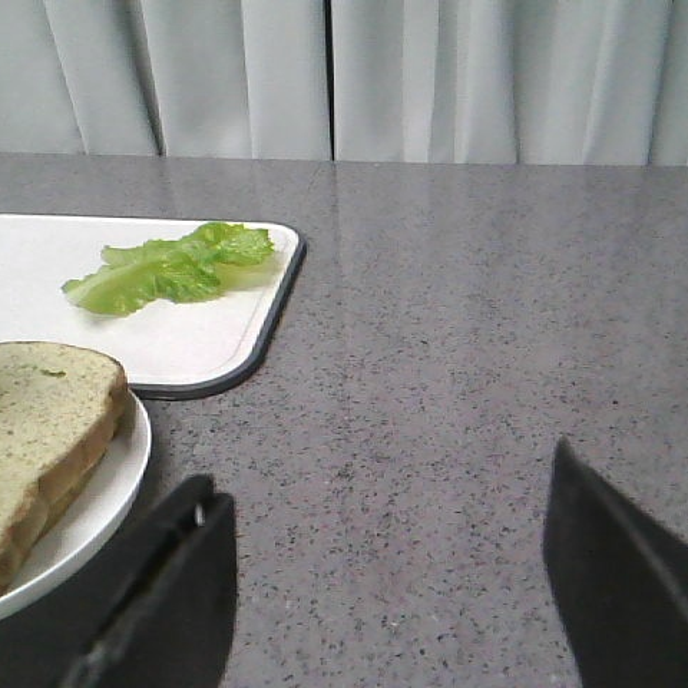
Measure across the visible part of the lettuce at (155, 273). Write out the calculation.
Actual size ≈ 15.0 cm
Edge pixels: (66, 295), (273, 245)
Size in pixels = √((273 - 66)² + (295 - 245)²) = 213 px
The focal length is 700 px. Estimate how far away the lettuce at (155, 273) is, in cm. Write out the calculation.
Distance = focal length · actual size / size in pixels = 700 · 15.0 / 213 = 49.3 cm
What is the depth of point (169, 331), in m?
0.479
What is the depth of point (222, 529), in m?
0.107
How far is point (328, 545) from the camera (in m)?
0.331
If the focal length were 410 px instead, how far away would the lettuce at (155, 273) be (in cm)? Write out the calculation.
Distance = focal length · actual size / size in pixels = 410 · 15.0 / 213 = 28.9 cm
